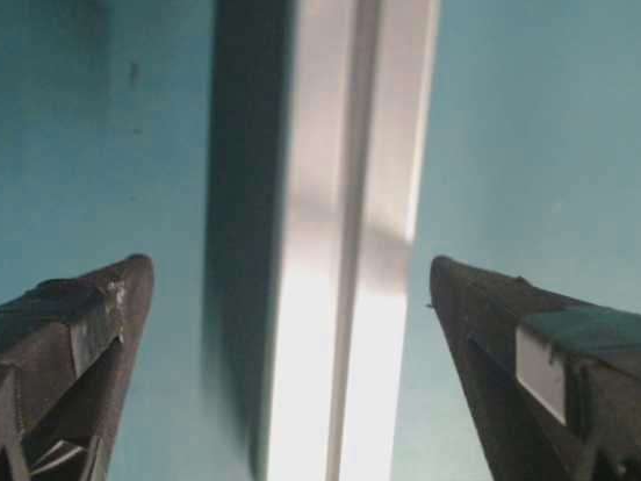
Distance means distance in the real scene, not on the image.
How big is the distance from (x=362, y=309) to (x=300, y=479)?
54 millimetres

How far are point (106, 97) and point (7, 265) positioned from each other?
6.1cm

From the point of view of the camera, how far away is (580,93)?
0.739ft

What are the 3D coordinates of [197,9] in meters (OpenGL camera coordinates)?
(-0.036, 0.068, -0.215)

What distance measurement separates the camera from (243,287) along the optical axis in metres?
0.234

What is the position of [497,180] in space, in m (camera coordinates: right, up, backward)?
(0.055, 0.018, -0.229)

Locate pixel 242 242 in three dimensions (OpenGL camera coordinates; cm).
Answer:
(-2.4, -0.1, -23.1)

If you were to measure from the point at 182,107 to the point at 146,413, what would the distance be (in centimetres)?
9.9

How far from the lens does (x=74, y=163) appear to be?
0.222 m

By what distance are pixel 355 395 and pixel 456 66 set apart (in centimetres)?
10.1

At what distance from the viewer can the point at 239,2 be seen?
0.216m

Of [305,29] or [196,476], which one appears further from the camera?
[196,476]

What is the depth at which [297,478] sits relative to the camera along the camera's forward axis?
8.36 inches

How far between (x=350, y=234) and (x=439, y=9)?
0.074 m

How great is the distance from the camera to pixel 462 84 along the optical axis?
0.222 m

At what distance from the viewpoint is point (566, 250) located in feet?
0.773

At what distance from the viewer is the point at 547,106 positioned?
0.225 meters

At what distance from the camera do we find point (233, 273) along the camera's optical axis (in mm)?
232

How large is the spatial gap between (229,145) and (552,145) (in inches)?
3.90
